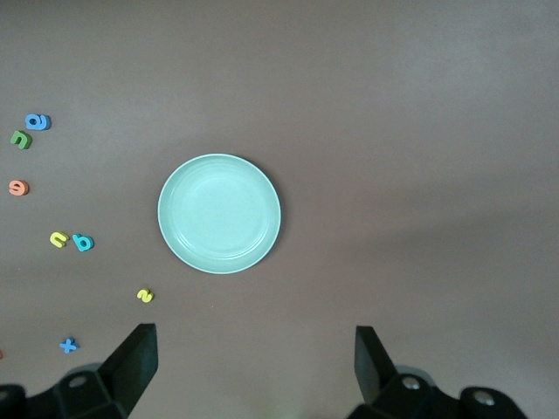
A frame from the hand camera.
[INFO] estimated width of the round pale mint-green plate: 20 centimetres
